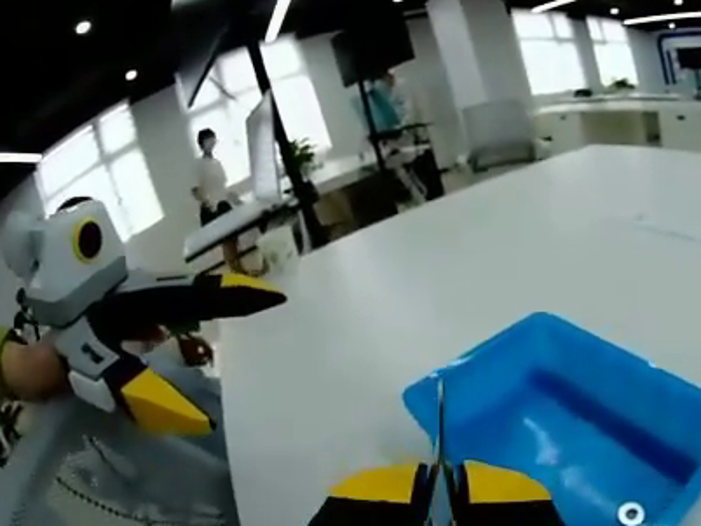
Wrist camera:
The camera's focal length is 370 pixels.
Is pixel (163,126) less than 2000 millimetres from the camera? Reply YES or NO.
NO.

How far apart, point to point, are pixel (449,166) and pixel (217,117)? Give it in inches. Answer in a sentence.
The distance separating pixel (449,166) and pixel (217,117) is roughly 116.9 inches.

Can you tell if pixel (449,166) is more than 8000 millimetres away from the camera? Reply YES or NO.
NO.

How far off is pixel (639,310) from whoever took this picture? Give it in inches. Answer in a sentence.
The camera sees pixel (639,310) at a depth of 10.1 inches.

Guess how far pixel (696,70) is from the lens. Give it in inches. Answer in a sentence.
The camera sees pixel (696,70) at a depth of 110.0 inches.

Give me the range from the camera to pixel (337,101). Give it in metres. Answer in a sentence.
The distance from the camera to pixel (337,101) is 4.221 metres.

